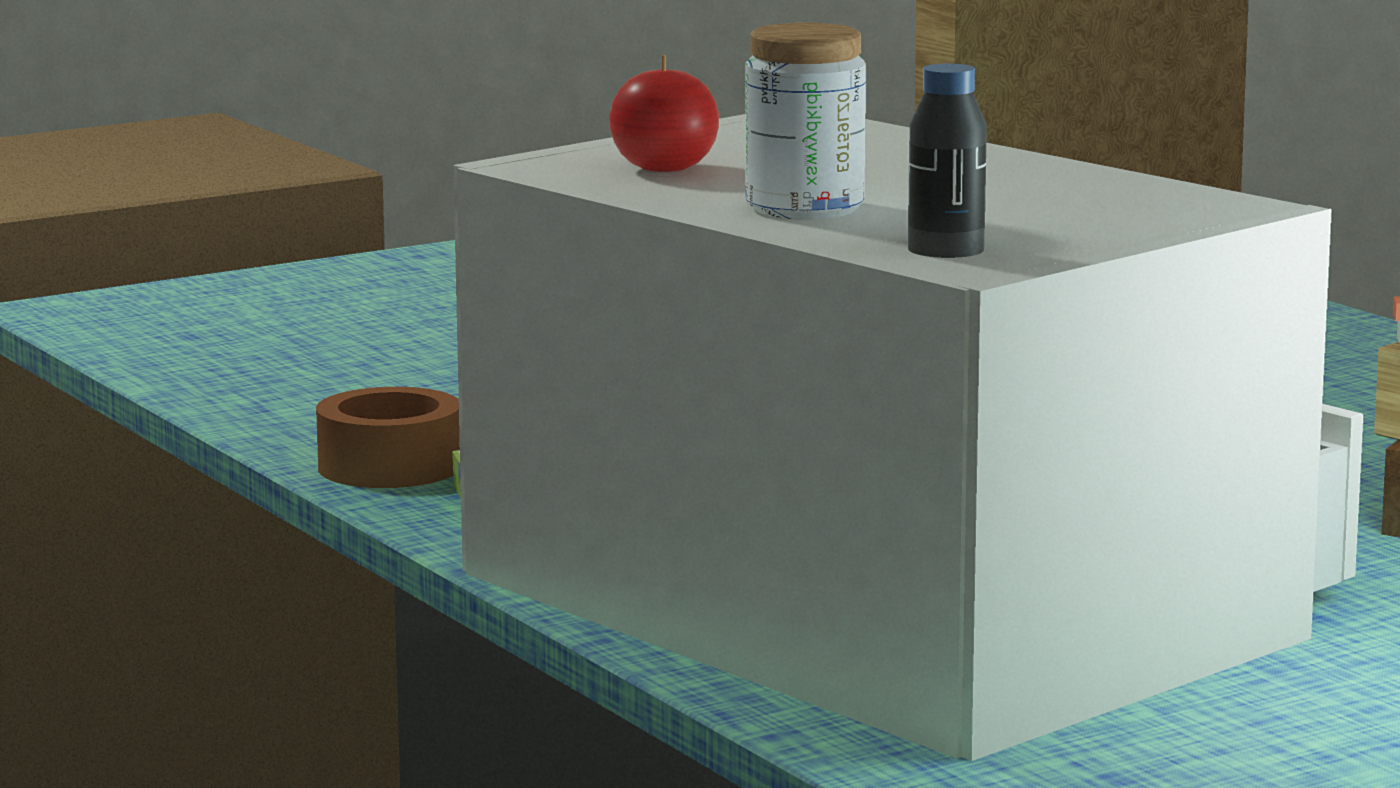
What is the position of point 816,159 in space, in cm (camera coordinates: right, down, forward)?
(7.1, -14.3, 209.4)

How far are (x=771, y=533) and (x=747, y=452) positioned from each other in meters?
0.051

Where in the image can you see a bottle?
(947, 166)

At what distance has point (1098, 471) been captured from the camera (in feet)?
6.655

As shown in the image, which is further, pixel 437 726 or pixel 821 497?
pixel 437 726

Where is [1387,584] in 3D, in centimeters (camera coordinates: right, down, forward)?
(46.2, 12.8, 230.9)

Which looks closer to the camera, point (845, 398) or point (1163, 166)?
point (845, 398)

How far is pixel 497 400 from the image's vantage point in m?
2.275

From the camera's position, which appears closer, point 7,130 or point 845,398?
point 845,398

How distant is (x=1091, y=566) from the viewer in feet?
6.697

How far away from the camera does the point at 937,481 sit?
197.6cm

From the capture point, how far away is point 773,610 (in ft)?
6.906

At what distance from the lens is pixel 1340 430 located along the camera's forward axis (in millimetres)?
2239

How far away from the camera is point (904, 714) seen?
2.033 metres

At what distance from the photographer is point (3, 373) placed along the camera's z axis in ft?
11.620

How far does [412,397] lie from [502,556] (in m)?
0.332

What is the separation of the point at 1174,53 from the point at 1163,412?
1.561m

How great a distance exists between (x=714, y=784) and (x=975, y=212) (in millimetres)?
2370
